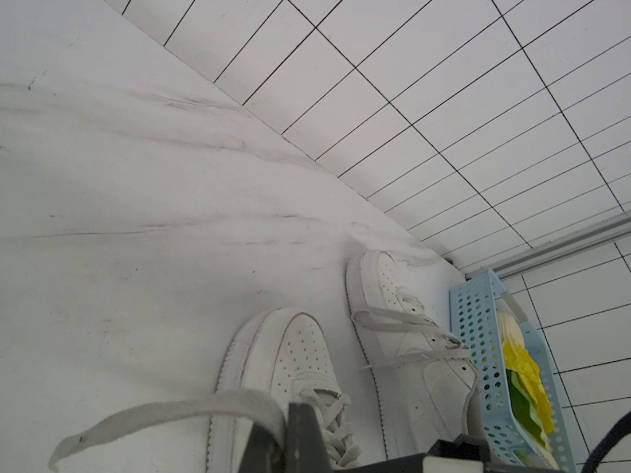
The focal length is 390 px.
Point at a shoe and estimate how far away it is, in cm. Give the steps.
Position in the image: (420, 362)
Edges: (366, 359), (455, 337)
Apparent size = √((455 − 366)² + (359 − 337)²) = 92 px
Real size ≈ 9.9 cm
Distance from the camera = focal length × real size / apparent size = 390 × 9.9 / 92 = 42.0 cm
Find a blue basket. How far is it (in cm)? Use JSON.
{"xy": [477, 300], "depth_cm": 65.0}
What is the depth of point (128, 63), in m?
0.409
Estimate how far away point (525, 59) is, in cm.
48.1
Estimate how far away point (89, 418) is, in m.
0.251
